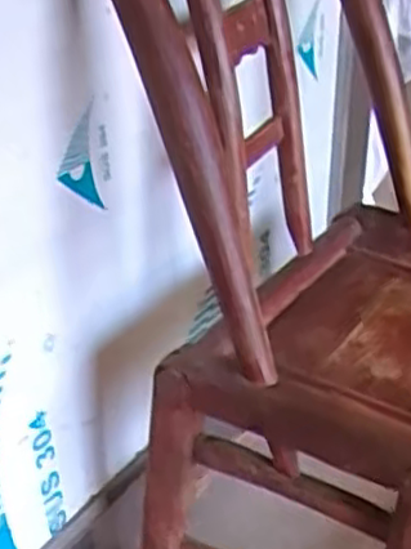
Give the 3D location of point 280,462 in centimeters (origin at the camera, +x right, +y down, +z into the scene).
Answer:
(6.2, 15.4, 68.6)

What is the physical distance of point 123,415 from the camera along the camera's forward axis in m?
0.815

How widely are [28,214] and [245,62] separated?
245mm

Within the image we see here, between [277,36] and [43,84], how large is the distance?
0.235 m

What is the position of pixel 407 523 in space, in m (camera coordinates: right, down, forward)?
(0.148, 0.182, 0.605)

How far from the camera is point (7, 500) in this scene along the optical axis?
27.36 inches

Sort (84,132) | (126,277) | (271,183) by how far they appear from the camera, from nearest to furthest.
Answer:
(84,132) < (126,277) < (271,183)

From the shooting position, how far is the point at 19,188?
620mm

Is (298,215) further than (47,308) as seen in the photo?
Yes

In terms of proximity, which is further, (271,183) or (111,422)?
(271,183)

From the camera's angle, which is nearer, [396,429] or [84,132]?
[396,429]

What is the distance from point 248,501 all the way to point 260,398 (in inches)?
11.89

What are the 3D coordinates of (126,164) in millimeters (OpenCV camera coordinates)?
(-67, -92, 728)

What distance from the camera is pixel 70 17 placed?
630 millimetres

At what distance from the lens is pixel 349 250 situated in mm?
866

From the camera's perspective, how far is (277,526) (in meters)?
0.891

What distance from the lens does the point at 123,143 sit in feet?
2.340

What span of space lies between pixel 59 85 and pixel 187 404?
0.261m

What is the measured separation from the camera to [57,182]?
2.134 feet

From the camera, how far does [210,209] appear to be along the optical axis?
604 millimetres

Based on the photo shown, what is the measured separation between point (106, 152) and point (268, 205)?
315 mm

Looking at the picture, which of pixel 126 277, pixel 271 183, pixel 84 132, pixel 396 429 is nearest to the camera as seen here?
pixel 396 429

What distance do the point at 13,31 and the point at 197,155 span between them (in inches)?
5.76
